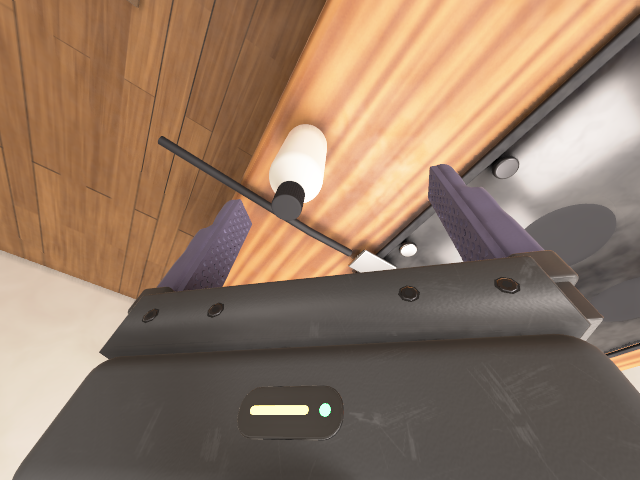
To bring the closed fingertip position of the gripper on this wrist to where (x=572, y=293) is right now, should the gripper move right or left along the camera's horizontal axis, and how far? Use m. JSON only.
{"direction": "right", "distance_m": 0.058}

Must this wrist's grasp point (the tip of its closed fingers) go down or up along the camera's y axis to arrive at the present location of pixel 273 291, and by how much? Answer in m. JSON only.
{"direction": "down", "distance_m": 0.039}

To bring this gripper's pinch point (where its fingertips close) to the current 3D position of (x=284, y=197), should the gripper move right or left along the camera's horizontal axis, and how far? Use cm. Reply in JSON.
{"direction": "left", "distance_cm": 4.3}

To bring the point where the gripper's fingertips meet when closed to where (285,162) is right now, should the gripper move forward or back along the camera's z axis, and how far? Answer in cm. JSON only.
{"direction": "forward", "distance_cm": 13.4}

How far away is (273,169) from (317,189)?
5.7cm

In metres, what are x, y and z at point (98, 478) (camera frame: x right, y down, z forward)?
(-0.038, 0.041, 0.042)

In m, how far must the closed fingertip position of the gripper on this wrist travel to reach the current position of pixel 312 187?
0.147

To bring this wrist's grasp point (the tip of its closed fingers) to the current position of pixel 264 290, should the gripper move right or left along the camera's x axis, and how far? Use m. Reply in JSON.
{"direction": "left", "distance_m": 0.023}

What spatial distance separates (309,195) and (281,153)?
60 millimetres

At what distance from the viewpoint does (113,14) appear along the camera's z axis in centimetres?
100.4

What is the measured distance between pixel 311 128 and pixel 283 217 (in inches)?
7.23

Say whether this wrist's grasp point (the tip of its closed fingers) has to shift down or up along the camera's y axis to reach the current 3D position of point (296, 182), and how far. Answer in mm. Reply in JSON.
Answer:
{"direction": "up", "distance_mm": 37}

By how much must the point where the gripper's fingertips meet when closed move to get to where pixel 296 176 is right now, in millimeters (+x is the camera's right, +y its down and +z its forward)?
(-33, -45, 126)

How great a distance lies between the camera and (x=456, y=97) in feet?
1.170

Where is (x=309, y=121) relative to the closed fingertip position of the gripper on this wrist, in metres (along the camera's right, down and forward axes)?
(-0.024, -0.160, 0.238)

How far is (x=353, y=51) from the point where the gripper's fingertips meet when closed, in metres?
0.292

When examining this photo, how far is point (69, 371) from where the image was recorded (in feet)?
5.602

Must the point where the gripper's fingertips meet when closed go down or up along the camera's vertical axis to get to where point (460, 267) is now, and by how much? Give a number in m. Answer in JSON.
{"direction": "down", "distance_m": 0.032}

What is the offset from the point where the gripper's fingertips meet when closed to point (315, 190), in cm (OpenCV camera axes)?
(-1.3, -3.5, 15.1)

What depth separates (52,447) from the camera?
0.048 meters
